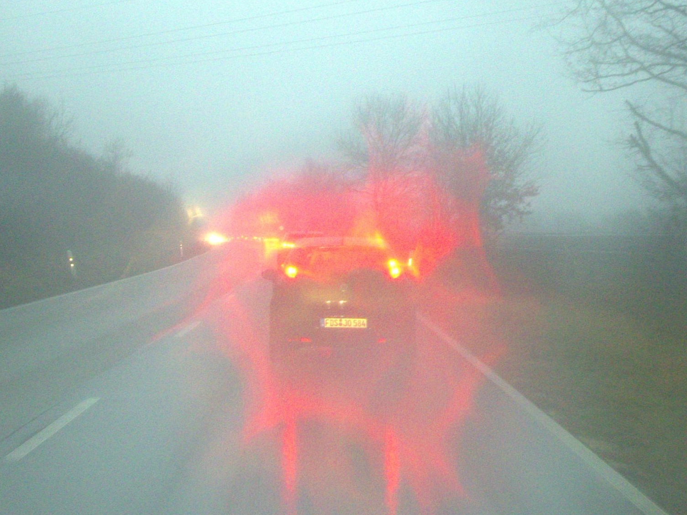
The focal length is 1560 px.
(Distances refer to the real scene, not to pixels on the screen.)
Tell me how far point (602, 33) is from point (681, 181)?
14.1 ft

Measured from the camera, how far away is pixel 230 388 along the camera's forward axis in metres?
16.4

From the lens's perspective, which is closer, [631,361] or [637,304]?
[631,361]

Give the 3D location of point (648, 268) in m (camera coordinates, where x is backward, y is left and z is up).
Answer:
(-30.41, -5.93, -0.22)

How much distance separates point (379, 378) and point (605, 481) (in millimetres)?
6564

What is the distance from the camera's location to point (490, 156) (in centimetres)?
6626

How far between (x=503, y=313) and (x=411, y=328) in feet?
36.0

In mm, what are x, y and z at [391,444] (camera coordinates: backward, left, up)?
(-16601, -509, -1976)

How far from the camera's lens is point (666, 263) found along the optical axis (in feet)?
99.6

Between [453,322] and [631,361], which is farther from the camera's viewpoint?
[631,361]

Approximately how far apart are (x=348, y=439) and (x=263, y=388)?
3.47 feet

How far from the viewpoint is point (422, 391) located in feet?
54.3

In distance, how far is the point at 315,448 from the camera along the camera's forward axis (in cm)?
1656

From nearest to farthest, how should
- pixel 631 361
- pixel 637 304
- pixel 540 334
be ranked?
1. pixel 631 361
2. pixel 540 334
3. pixel 637 304

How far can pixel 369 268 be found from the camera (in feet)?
54.8

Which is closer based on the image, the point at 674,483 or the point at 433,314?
the point at 674,483

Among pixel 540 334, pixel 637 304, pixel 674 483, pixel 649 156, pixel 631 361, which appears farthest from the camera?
pixel 649 156

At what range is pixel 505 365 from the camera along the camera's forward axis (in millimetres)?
17829

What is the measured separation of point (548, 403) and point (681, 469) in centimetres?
406

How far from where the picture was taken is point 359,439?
1661cm

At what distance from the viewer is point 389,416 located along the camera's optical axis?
1660 cm

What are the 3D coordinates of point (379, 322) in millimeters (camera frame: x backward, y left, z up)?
(-16598, -378, -682)

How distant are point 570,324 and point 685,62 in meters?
12.2
